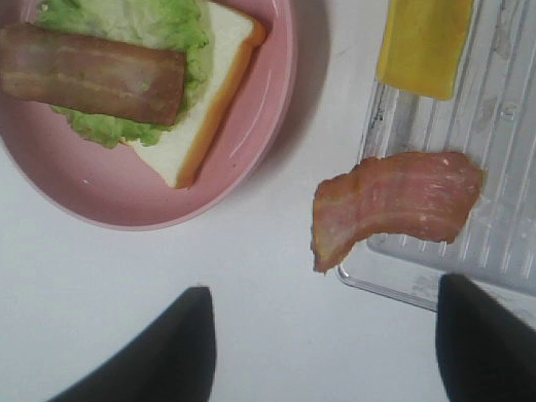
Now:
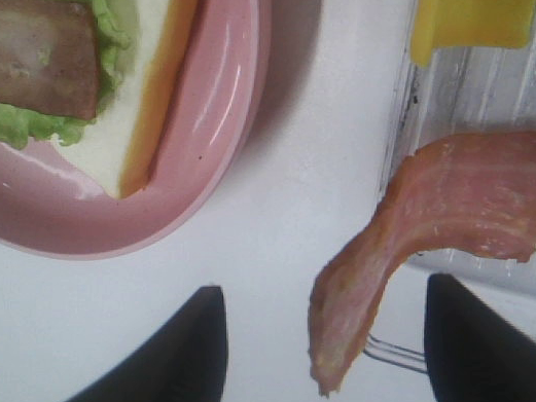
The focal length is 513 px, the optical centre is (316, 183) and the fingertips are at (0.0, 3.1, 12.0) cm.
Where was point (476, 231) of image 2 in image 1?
[419, 220]
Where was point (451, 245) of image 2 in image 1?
[403, 230]
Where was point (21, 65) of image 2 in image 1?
[128, 90]
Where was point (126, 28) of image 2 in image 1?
[204, 70]
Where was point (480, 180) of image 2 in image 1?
[422, 184]
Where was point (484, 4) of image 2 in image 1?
[423, 67]
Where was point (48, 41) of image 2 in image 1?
[151, 75]
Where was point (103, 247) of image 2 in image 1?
[154, 221]
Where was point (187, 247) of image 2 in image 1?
[210, 237]
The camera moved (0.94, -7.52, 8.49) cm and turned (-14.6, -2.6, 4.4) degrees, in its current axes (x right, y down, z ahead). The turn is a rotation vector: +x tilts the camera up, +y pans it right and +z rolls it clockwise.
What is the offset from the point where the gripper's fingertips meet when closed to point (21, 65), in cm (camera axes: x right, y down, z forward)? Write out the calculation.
Match in image 1: (128, 90)
Lens distortion: small
Without the rotation = (128, 90) rotated by (14.6, 2.6, -4.4) degrees = (128, -36)
Shift in x = 128 − 21 = 107 px
Pixels from centre = 128 − 316 = -188 px
Depth = (focal length × move right − pixels from centre × move ahead) ÷ shift = (513 × 0.94 − (-188) × 8.49) ÷ 107 = (482.22 − (-1596.12)) ÷ 107 = 2078.34 ÷ 107 = 19.4 cm
Right of the camera ≈ -11.0 cm
Down from the camera ≈ -4.4 cm
Offset = (right, down, depth) − fingertips = (-11.0, -4.4, 19.4) − (0.0, 3.1, 12.0) = (-11.0, -7.5, 7.4) cm
Between the fingers? no
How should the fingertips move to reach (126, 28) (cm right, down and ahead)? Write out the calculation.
Match in image 1: (204, 70)
Lens distortion: small
Without the rotation = (204, 70) rotated by (14.6, 2.6, -4.4) degrees = (205, -67)
Shift in y = -67 − 28 = -95 px
Pixels from centre = -67 − 183 = -250 px
Depth = (focal length × move down − pixels from centre × move ahead) ÷ shift = (513 × (-7.52) − (-250) × 8.49) ÷ (-95) = (-3857.76 − (-2122.5)) ÷ (-95) = -1735.26 ÷ (-95) = 18.3 cm
Right of the camera = (x − centre x) × depth ÷ focal length = (126 − 316) × 18.3 ÷ 513 = -6.8 cm
Down from the camera = (y − centre y) × depth ÷ focal length = (28 − 183) × 18.3 ÷ 513 = -5.5 cm
Offset = (right, down, depth) − fingertips = (-6.8, -5.5, 18.3) − (0.0, 3.1, 12.0) = (-6.8, -8.6, 6.3) cm
Between the fingers? no
